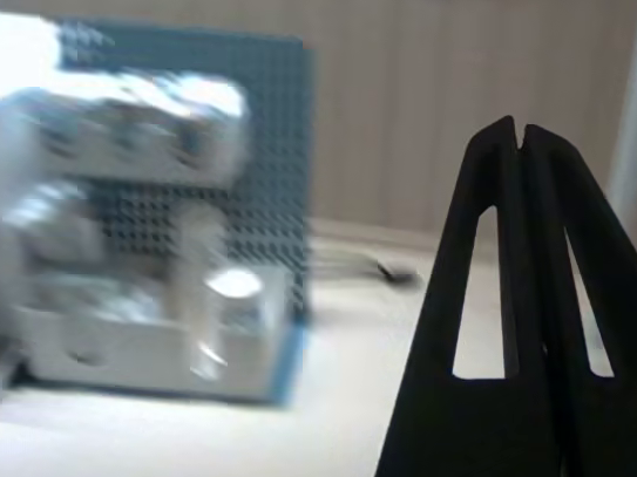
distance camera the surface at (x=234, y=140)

847 mm

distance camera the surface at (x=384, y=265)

1148 mm

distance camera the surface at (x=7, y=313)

968 mm

